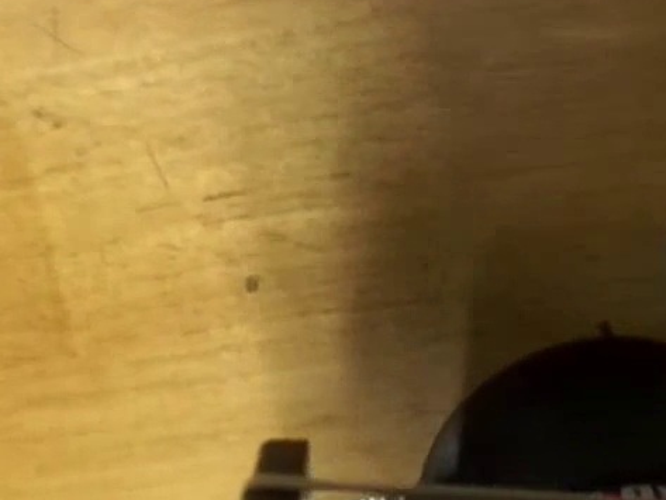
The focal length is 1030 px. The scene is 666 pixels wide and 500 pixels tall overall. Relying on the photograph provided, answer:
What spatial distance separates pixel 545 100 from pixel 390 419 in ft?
0.301

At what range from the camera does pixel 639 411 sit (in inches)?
9.46

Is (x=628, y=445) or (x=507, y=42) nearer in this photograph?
(x=628, y=445)

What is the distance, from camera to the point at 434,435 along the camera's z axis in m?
0.273

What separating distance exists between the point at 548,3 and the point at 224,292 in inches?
4.31

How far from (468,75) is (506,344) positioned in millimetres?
69

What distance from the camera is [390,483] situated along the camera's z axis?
0.909 feet

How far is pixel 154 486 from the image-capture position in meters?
0.288

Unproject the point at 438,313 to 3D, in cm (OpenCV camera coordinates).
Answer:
(2.8, 1.7, 26.8)

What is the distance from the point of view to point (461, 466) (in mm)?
259

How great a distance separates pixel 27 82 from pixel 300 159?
2.92 inches

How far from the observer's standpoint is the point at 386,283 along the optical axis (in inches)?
10.59

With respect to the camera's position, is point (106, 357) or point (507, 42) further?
point (106, 357)

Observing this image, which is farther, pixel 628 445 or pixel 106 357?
pixel 106 357

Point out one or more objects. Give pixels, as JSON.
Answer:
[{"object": "elastic rubber", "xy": [501, 499]}]

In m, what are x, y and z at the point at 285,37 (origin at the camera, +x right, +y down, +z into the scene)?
(-0.012, -0.052, 0.263)

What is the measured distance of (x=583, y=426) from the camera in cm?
23.9

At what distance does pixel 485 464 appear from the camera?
25.0 cm
